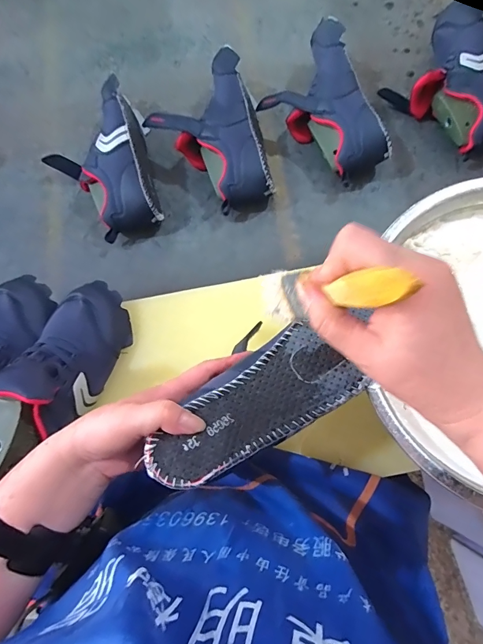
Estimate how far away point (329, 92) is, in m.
0.522
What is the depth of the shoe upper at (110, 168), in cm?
54.6
